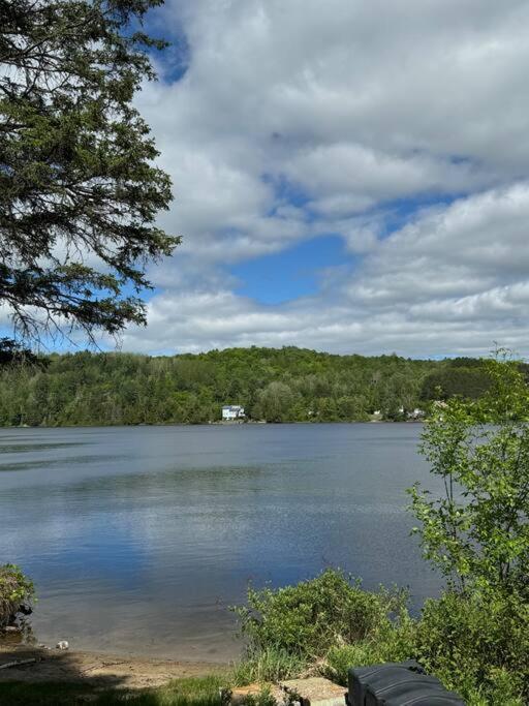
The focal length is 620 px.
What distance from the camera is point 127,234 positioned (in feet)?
30.7

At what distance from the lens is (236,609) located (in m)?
11.5

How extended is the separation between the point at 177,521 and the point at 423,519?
85.9ft

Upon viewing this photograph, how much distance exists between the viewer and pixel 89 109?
837 centimetres

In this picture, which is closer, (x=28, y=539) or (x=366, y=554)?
(x=366, y=554)

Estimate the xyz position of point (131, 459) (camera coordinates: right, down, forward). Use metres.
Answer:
(-16.93, 13.57, 78.88)

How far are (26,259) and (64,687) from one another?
6974 millimetres

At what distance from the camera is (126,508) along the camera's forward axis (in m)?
38.5

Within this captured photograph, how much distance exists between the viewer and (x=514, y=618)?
24.2 feet

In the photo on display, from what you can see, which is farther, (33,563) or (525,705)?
(33,563)

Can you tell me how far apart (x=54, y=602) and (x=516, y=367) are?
633 inches

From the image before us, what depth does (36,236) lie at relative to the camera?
29.6ft

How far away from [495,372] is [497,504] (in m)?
2.13

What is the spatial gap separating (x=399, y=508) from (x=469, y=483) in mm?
28150

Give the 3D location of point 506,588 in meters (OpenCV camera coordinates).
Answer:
(3.22, 3.13, 8.23)

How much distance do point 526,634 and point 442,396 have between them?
4.27 m

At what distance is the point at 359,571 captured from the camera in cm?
2191

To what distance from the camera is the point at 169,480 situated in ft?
177

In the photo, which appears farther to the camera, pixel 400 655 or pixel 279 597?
pixel 279 597

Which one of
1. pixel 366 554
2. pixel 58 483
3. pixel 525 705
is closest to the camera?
pixel 525 705

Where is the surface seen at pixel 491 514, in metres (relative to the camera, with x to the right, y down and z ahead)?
(3.11, 2.21, 8.49)

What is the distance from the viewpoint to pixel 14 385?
36.9ft

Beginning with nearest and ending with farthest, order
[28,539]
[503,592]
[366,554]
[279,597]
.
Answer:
[503,592] < [279,597] < [366,554] < [28,539]
